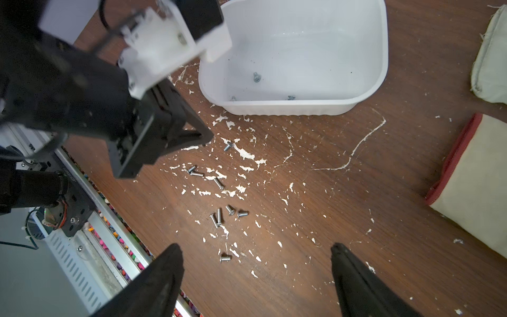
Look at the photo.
[request] So if I just push forward from here, do I pass within 0.022 metres of the white storage box seen at (274, 108)?
[reply] no
